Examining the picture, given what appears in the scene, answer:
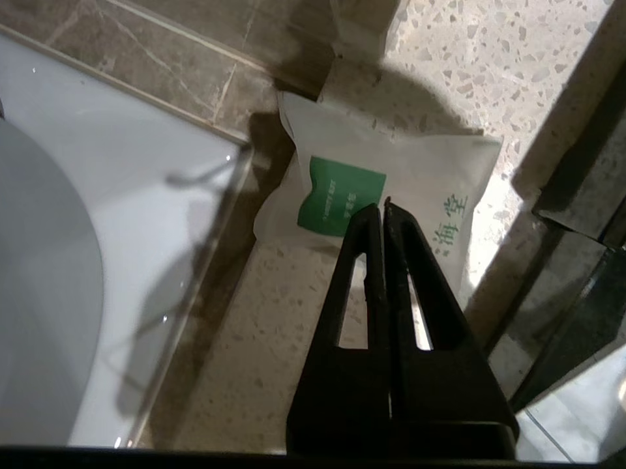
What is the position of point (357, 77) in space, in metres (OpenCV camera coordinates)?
(0.019, -0.065, 0.174)

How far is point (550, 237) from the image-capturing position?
0.17m

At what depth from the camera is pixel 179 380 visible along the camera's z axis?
48.0cm

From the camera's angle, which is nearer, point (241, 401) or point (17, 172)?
point (241, 401)

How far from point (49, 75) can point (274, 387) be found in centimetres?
41.3

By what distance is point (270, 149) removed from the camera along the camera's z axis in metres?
0.44

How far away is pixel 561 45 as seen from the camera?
0.16 metres

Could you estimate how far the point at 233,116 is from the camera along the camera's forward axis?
0.45m

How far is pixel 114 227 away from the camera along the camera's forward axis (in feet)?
1.50

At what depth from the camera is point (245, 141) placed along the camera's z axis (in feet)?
1.45

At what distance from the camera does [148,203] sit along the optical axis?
0.45m

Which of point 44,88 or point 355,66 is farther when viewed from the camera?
point 44,88

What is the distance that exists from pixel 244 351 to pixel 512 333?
0.12 metres

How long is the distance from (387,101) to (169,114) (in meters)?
0.32

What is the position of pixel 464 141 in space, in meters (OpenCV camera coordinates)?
(0.057, -0.035, 0.153)

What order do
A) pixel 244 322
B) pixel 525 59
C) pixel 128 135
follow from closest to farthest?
pixel 525 59
pixel 244 322
pixel 128 135

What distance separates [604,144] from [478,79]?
0.179 feet

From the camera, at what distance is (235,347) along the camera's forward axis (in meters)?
0.20

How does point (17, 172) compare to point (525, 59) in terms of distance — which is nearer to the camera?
point (525, 59)

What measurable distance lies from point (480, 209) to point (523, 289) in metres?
0.04

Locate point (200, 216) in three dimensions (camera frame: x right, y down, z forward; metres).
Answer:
(-0.114, -0.018, 0.442)

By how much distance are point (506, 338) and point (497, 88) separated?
0.348ft

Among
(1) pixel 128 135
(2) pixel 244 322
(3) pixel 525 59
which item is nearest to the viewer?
(3) pixel 525 59
